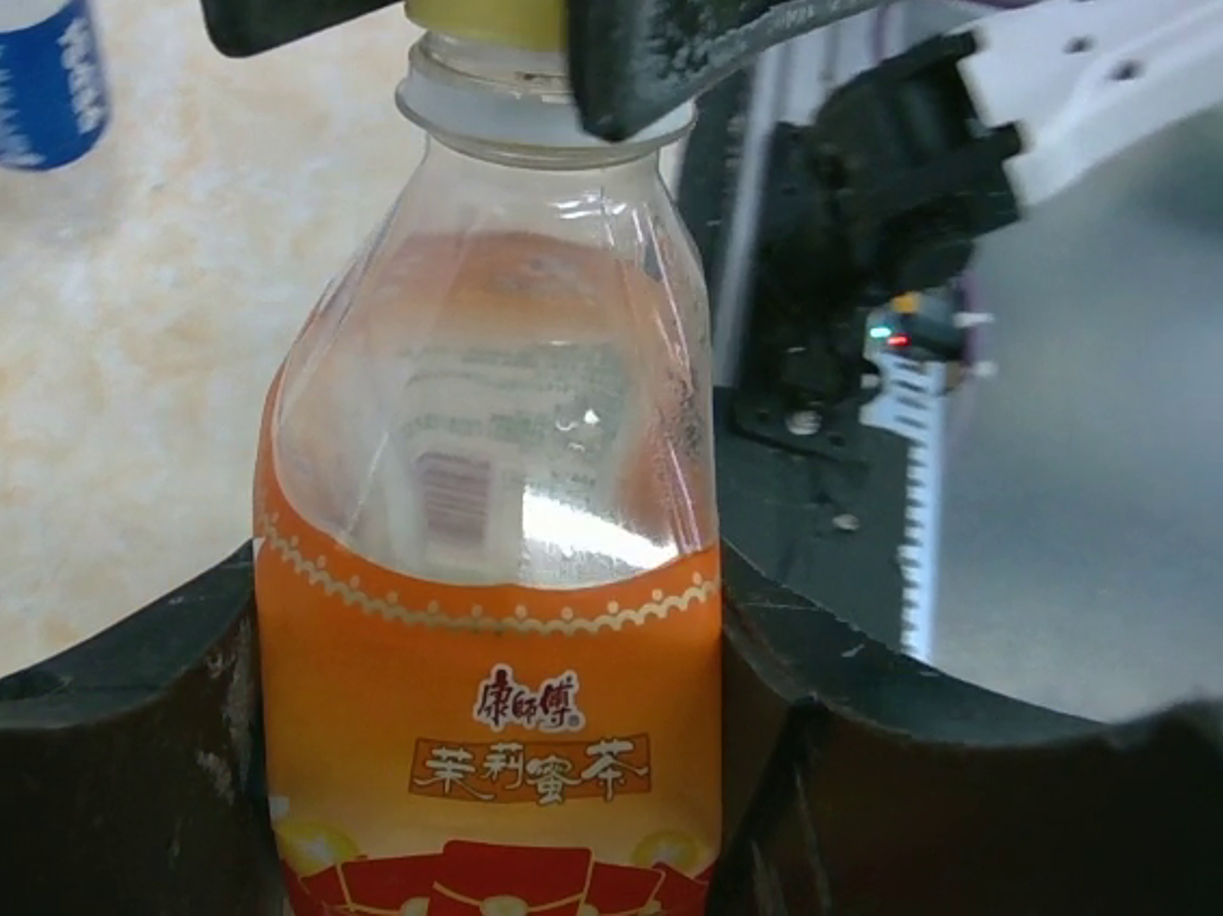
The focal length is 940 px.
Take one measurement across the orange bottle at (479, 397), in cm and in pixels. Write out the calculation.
True size ≈ 4.9 cm
Edges: (271, 397), (709, 397)
Size in the image = 709 − 271 = 438 px
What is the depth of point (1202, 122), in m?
0.641
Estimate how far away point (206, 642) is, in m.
0.085
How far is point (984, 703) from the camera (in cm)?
7.2
